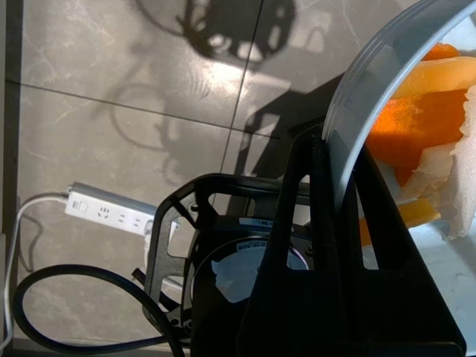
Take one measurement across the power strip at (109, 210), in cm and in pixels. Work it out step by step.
Physical size: about 6.4 cm
Endpoints: (105, 225), (114, 194)
Apparent size = sqrt((114 - 105)^2 + (225 - 194)^2) = 32 px
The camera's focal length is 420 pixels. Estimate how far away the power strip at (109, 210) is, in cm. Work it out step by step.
Distance from the camera = focal length * physical size / apparent size = 420 * 6.4 / 32 = 84.0 cm
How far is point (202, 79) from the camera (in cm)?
76.6
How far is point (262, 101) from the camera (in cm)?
80.2
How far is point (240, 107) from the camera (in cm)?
80.1
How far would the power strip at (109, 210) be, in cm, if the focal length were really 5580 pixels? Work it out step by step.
Distance from the camera = focal length * physical size / apparent size = 5580 * 6.4 / 32 = 1116.0 cm
